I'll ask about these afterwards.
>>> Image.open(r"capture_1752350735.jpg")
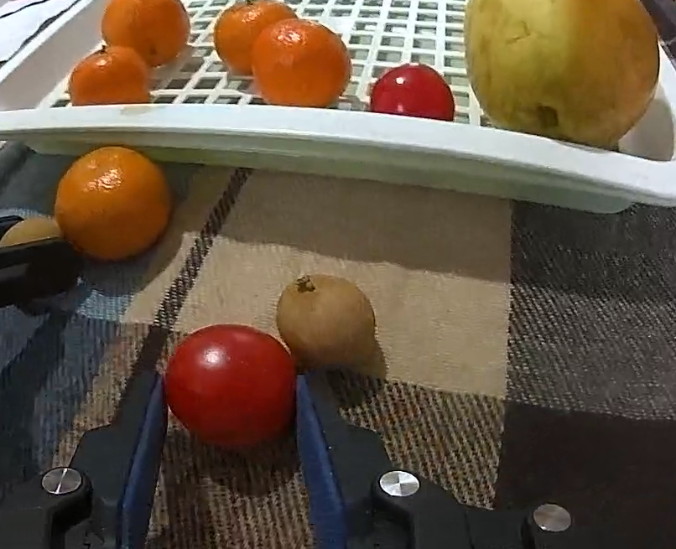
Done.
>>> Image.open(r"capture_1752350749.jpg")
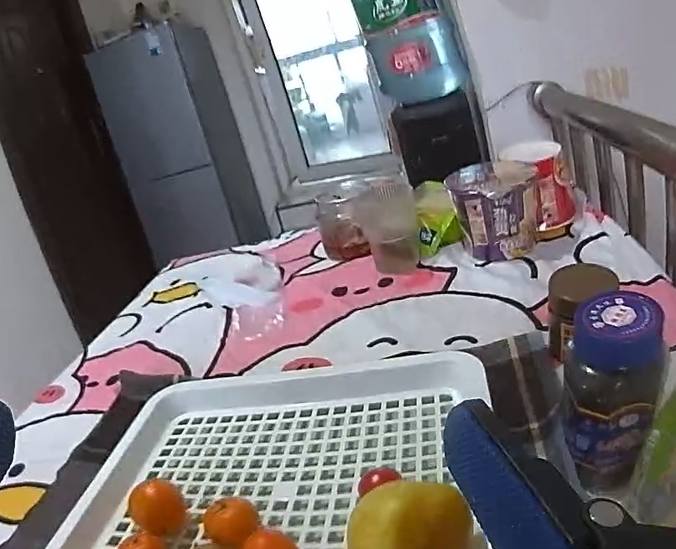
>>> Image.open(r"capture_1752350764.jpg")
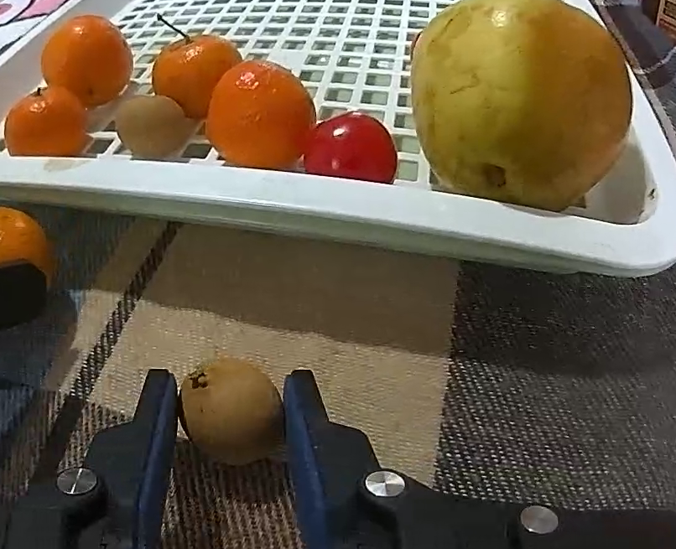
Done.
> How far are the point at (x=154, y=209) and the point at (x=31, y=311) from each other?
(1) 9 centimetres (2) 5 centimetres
(2)
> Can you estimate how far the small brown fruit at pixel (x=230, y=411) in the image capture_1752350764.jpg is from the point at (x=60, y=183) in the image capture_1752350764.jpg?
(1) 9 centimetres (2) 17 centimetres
(1)
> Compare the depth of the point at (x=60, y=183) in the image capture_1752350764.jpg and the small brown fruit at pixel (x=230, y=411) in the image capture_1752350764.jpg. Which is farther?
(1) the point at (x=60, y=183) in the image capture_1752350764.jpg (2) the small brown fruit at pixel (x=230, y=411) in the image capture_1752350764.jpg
(1)
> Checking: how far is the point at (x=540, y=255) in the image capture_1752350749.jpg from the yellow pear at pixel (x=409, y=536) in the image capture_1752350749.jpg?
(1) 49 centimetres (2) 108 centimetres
(1)
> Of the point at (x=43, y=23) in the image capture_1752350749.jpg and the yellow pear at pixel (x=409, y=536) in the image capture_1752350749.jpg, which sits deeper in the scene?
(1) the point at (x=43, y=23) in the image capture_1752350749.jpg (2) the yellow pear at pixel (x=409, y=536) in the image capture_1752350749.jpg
(1)
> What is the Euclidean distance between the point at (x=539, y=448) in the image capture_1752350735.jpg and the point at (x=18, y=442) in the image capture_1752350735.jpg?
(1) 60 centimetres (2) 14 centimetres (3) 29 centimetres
(2)
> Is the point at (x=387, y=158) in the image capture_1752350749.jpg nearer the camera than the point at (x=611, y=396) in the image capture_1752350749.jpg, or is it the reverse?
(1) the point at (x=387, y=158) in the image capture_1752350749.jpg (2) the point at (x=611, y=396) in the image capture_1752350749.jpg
(2)
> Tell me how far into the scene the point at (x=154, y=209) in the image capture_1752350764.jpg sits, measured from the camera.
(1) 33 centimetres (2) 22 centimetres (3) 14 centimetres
(3)
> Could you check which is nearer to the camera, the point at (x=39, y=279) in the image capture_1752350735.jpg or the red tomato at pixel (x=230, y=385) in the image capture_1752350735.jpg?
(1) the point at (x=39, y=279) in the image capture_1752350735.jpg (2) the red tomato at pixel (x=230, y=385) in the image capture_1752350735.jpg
(2)
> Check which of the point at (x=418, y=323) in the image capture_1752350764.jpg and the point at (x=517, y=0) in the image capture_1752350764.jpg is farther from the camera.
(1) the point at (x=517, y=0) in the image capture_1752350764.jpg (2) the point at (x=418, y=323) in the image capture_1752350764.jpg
(2)
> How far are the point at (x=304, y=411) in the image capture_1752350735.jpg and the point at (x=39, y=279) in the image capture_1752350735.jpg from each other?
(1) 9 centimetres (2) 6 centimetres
(1)
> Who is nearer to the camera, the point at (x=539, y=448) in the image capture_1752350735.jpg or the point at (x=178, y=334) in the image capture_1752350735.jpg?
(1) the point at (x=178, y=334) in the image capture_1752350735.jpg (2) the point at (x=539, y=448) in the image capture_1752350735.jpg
(2)
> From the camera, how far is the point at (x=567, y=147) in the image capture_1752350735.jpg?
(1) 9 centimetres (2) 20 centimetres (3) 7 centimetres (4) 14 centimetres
(4)
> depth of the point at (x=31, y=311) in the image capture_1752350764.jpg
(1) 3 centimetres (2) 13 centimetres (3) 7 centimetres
(2)
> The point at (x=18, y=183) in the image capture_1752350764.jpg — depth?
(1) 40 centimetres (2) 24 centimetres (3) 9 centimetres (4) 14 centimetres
(4)
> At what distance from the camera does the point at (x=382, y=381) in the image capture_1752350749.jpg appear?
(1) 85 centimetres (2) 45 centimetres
(2)
